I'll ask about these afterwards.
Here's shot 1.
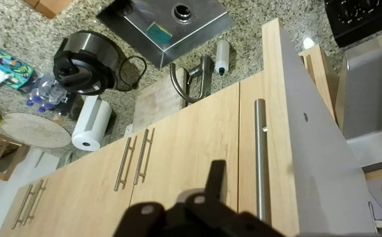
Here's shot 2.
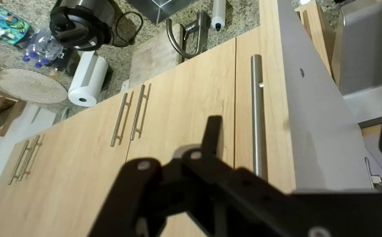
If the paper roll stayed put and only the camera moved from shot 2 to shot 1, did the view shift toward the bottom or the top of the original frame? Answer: the top
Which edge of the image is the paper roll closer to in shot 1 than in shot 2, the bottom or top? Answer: bottom
